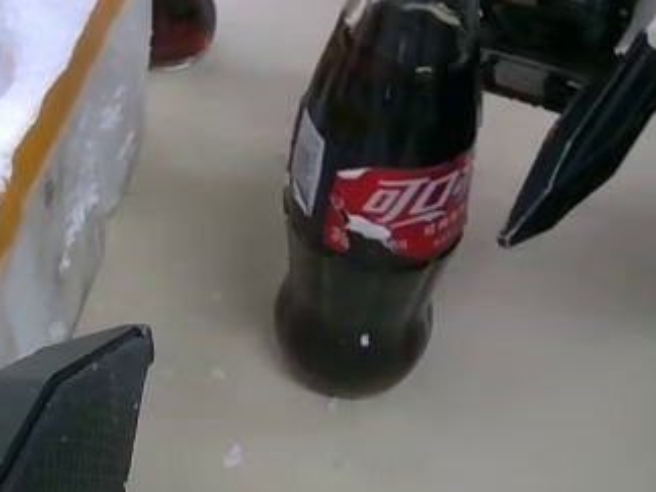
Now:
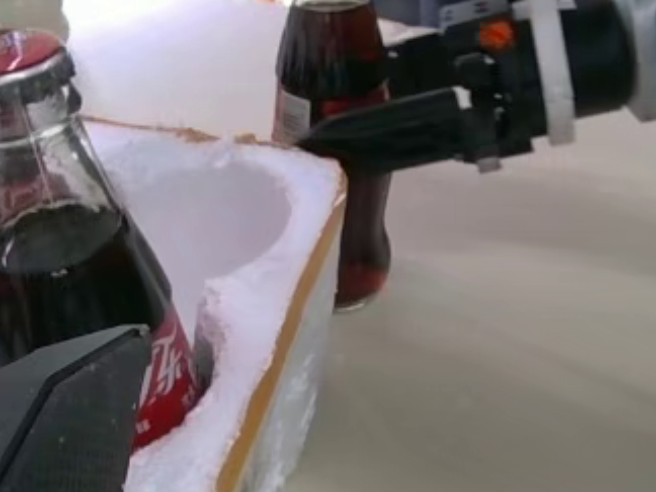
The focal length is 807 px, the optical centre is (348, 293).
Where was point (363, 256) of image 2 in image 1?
[186, 13]
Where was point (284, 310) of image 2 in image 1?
[82, 25]
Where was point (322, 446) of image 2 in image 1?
[144, 184]
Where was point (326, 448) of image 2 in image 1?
[148, 186]
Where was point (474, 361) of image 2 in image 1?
[291, 112]
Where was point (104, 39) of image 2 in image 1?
out of view
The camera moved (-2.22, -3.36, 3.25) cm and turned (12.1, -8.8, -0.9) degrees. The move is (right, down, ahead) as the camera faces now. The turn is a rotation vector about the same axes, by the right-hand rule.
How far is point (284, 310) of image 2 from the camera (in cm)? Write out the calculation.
Same point in image 1: (82, 25)
Lens distortion: small
Corrected for the turn = (82, 25) rotated by (-12.1, 8.8, 0.9) degrees = (225, 208)
Parallax in y = 208 - 310 = -102 px
Pixels from centre = 208 - 293 = -85 px
Depth = (focal length × move down - pixels from centre × move ahead) / parallax = (807 × (-3.36) - (-85) × 3.25) / (-102) = (-2711.52 - (-276.25)) / (-102) = -2435.27 / (-102) = 23.9 cm
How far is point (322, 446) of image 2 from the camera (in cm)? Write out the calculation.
Same point in image 1: (144, 184)
Lens distortion: small
Corrected for the turn = (144, 184) rotated by (-12.1, 8.8, 0.9) degrees = (274, 354)
Parallax in y = 354 - 446 = -92 px
Pixels from centre = 354 - 293 = 61 px
Depth = (focal length × move down - pixels from centre × move ahead) / parallax = (807 × (-3.36) - 61 × 3.25) / (-92) = (-2711.52 - 198.25) / (-92) = -2909.77 / (-92) = 31.6 cm
